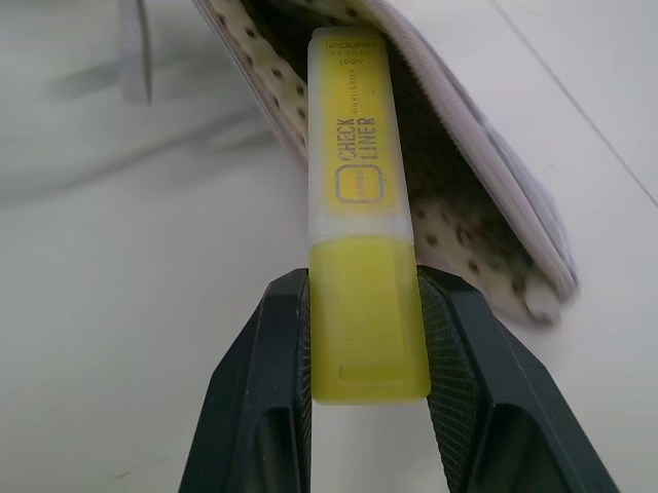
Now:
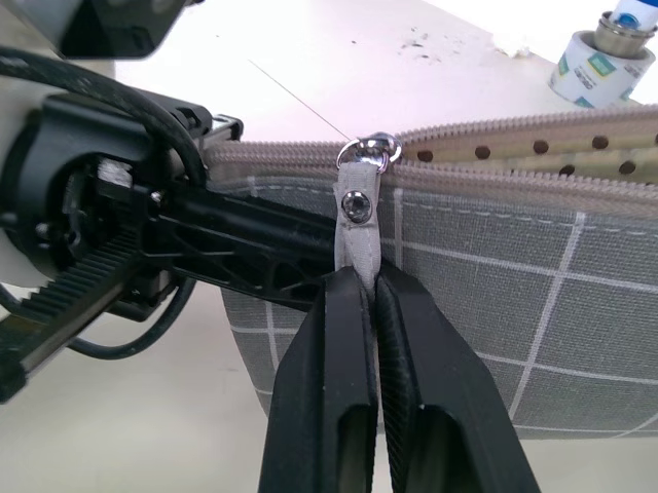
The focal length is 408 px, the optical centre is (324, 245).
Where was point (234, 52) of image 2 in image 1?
out of view
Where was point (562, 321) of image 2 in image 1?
out of view
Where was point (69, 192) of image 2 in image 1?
out of view
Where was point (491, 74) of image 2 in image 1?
out of view
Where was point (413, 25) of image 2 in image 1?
out of view
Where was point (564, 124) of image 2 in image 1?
moved
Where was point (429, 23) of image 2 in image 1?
out of view
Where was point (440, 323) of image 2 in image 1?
on the gripper
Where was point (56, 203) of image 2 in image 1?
out of view
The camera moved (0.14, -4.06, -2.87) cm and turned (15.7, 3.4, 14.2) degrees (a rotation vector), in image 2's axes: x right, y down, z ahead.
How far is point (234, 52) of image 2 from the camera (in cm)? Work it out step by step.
Match in image 1: out of view, so can't triangulate
Depth by eye ≈ 47.2 cm
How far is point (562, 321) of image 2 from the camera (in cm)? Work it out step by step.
Match in image 1: out of view, so can't triangulate
Depth by eye ≈ 10.3 cm
